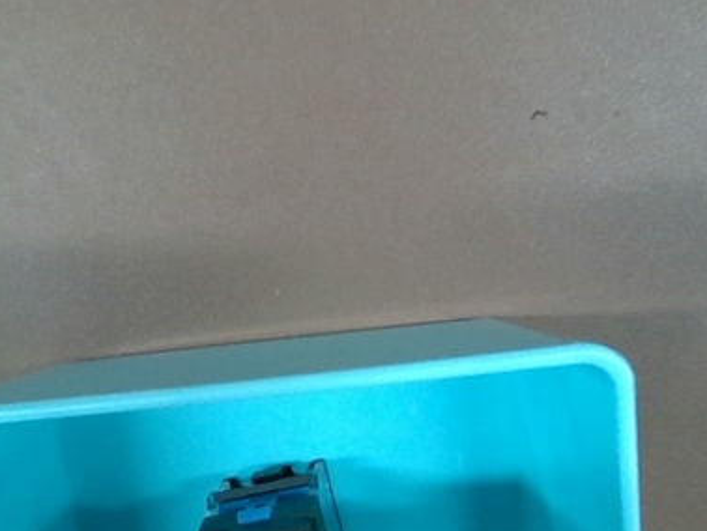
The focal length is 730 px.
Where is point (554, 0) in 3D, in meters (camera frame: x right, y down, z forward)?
(0.049, -0.065, 0.186)

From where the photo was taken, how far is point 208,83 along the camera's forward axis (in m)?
0.188

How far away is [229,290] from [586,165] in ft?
0.321

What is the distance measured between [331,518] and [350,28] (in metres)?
0.125

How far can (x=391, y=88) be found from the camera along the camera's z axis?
0.188 meters

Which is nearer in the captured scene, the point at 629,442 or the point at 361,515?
the point at 629,442

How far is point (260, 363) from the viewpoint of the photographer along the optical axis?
5.79 inches

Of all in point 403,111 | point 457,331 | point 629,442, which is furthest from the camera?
point 403,111

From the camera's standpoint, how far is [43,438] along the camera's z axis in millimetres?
187

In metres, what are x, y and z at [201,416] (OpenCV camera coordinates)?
(-0.042, 0.042, 0.195)

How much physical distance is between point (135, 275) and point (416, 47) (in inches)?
3.69

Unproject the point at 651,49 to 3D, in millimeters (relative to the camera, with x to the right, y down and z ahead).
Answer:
(73, -53, 187)

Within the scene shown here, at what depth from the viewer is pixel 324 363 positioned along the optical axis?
138mm

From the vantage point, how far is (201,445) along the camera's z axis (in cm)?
19.6

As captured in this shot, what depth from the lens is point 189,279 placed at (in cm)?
19.3

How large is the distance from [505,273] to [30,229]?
127mm

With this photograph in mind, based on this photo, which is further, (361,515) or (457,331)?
(361,515)

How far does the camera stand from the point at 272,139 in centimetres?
18.9

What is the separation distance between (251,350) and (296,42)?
0.258 feet

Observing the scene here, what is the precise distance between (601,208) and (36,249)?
14.9cm

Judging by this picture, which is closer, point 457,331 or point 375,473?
point 457,331

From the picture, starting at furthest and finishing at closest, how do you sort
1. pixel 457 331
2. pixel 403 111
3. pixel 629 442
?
1. pixel 403 111
2. pixel 457 331
3. pixel 629 442

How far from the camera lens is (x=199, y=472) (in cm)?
19.7
